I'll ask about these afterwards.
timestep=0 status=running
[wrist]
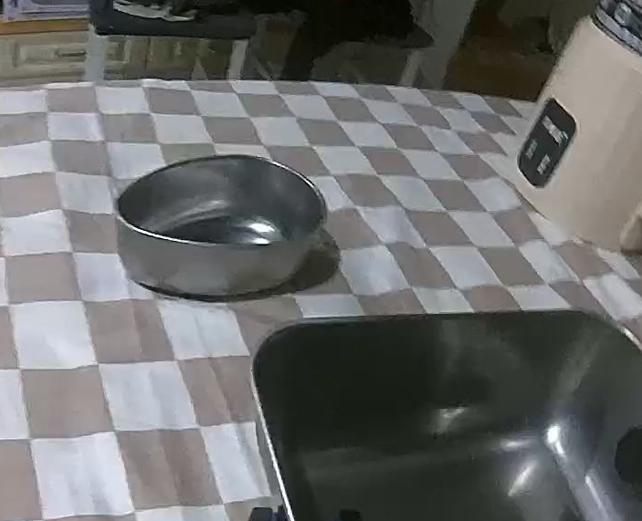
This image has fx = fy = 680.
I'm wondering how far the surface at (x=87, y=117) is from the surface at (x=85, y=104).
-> 1.8 cm
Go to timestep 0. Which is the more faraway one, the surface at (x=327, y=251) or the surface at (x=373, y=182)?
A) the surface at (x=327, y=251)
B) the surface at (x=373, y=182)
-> B
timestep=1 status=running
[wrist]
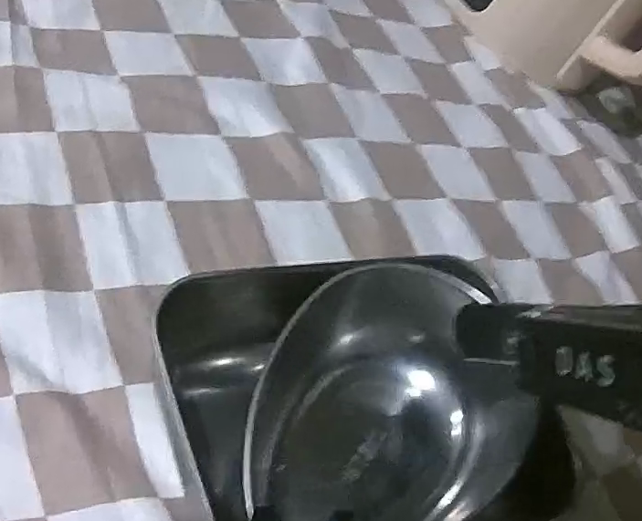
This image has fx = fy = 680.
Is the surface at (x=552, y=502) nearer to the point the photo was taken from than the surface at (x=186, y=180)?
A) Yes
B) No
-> A
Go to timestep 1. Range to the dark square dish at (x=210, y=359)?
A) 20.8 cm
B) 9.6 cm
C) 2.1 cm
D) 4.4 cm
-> A
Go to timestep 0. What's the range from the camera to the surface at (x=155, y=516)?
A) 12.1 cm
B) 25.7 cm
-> B
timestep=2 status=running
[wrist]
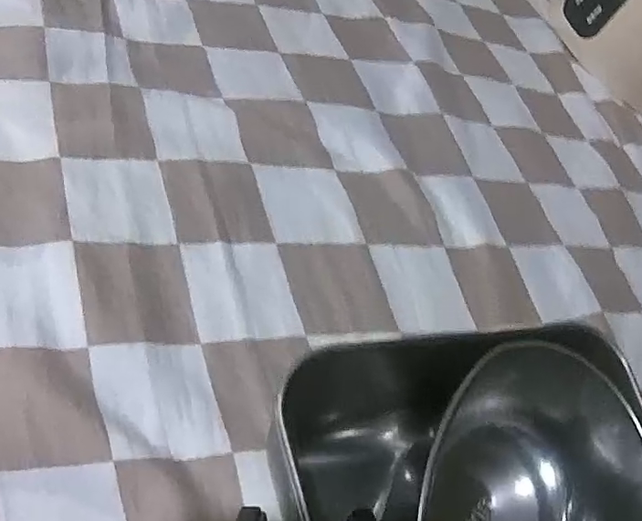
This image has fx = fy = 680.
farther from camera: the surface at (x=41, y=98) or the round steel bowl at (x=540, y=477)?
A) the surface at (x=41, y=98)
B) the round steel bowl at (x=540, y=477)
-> A
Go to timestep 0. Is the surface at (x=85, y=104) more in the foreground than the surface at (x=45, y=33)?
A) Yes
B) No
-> A
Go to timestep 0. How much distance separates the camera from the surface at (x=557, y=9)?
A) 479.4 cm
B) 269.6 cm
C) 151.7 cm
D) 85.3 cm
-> B
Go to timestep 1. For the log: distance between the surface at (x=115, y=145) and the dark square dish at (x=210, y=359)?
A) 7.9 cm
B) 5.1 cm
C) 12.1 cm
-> C
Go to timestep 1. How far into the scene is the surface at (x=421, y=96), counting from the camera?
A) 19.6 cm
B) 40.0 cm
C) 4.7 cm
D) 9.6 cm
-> B
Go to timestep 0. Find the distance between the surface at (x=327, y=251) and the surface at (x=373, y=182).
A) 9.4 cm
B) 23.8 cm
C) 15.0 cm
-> A
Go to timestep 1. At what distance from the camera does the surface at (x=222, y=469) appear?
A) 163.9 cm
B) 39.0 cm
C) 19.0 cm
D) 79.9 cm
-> C
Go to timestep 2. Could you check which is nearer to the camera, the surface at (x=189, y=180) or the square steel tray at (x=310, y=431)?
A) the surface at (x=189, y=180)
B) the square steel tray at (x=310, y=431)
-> B
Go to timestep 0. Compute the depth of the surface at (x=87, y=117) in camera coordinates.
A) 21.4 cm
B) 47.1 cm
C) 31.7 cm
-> B
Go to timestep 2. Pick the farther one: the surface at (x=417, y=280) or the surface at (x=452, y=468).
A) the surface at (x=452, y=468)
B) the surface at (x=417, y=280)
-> B
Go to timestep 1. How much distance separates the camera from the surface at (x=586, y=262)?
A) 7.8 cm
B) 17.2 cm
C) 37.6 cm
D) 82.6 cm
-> C
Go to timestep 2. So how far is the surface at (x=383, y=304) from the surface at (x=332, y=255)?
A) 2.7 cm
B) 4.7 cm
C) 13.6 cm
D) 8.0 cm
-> A
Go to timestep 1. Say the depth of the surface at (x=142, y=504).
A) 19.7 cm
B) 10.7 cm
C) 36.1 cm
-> A
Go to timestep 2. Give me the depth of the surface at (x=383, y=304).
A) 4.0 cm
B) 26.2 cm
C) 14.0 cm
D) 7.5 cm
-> B
